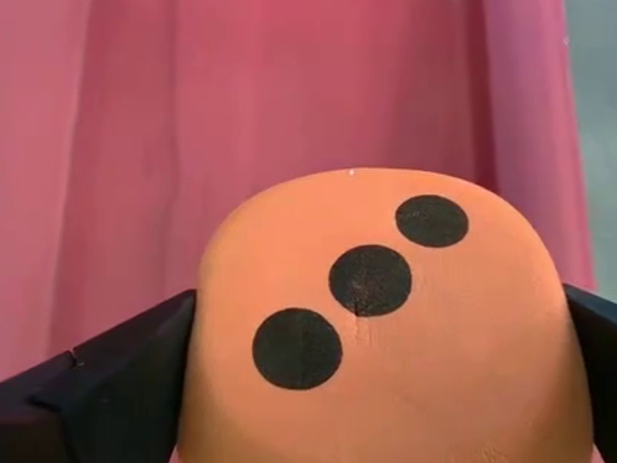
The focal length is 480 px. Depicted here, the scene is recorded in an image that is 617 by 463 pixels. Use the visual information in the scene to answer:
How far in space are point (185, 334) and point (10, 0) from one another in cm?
20.5

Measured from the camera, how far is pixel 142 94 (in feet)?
0.685

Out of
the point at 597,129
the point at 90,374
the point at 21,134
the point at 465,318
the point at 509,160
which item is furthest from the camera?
the point at 597,129

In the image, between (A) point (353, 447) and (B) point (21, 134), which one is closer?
(A) point (353, 447)

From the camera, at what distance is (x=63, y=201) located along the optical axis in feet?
0.655

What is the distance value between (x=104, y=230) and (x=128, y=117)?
0.049m

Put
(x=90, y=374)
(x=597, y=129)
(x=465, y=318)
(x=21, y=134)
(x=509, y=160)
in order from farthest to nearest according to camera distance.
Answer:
(x=597, y=129), (x=21, y=134), (x=509, y=160), (x=465, y=318), (x=90, y=374)

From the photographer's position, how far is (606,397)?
0.271 ft

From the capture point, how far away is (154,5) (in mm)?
218

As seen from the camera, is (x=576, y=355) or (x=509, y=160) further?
(x=509, y=160)

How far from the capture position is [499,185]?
182 millimetres

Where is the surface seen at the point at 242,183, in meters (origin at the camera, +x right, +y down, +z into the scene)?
(-0.026, -0.019, 0.199)

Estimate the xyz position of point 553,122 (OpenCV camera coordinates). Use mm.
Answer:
(84, -37, 157)

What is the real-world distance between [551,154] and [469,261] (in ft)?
0.268

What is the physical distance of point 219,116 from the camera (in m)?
0.206

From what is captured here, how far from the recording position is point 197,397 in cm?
8.9

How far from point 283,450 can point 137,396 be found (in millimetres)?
26

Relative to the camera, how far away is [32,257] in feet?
0.640

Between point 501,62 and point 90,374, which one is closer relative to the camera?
point 90,374

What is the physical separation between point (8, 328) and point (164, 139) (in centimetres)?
9.4

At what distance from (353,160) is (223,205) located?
5.7cm

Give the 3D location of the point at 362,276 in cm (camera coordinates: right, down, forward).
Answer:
(1.1, 0.9, 9.9)

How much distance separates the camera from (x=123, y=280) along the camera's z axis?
0.192m
